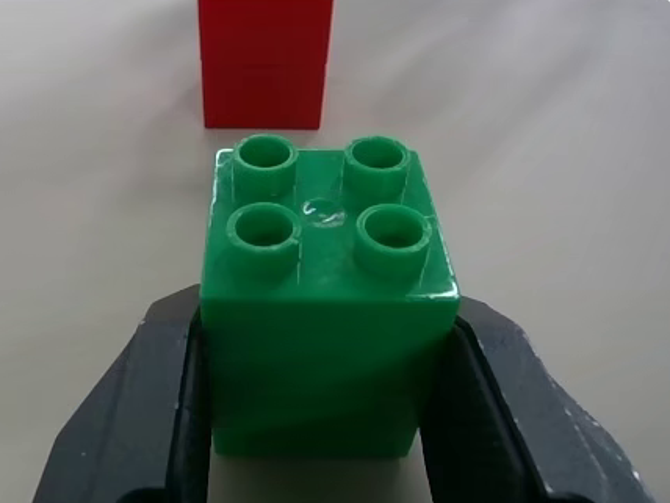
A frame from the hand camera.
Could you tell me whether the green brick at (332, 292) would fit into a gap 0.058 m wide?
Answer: yes
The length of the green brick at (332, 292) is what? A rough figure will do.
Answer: 0.05 m
